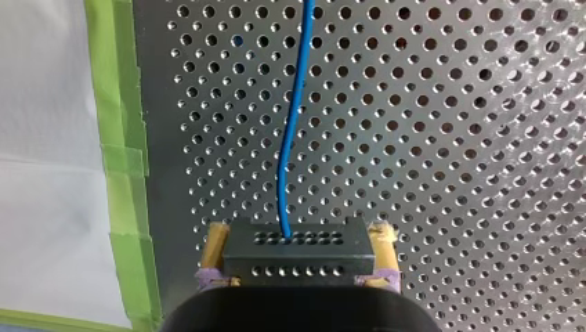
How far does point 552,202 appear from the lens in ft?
1.065

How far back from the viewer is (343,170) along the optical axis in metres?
0.344

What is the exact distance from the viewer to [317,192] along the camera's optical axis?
35.6 centimetres

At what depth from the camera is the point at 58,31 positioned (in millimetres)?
319

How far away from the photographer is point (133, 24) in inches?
12.08

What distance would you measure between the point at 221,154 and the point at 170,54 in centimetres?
8.9

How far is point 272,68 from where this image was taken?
31.0 centimetres

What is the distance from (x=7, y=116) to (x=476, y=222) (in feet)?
1.337

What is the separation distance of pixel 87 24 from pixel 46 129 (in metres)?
0.104

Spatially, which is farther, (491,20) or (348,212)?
(348,212)

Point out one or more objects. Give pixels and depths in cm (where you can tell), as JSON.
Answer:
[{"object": "connector", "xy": [299, 256]}, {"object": "blue cable", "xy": [290, 139]}, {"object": "perforated table", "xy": [448, 139], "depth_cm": 31.8}]

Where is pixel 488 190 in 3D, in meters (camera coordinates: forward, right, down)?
(0.330, 0.153, 0.010)

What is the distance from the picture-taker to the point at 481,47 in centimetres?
27.9

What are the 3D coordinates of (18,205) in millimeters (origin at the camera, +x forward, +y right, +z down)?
(399, -264, 26)

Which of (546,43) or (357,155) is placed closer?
(546,43)

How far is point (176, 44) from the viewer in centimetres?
30.8

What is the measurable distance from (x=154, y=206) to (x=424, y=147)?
0.246 metres
